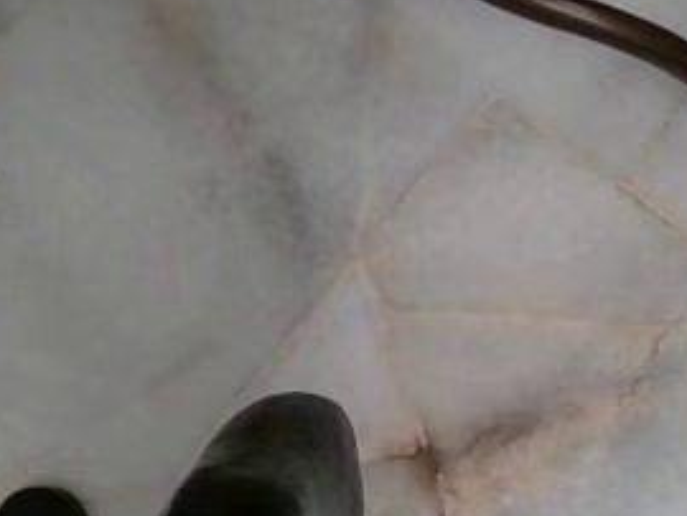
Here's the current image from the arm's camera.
Question: Checking: how far is the spot at pixel [629, 385] from my camera right now in mm?
Answer: 640 mm.

Question: Checking: how far is the spot at pixel [550, 476] from my camera right now in mm?
Answer: 632 mm.

Question: Checking: how far is the spot at pixel [108, 390] from my camera right now in mm?
Answer: 699 mm.

Question: Checking: how far is the spot at pixel [583, 369] from my camera right now in mm?
Answer: 647 mm.

Question: Checking: how far is the spot at pixel [176, 514] from my camera right now in mm?
Answer: 72 mm.

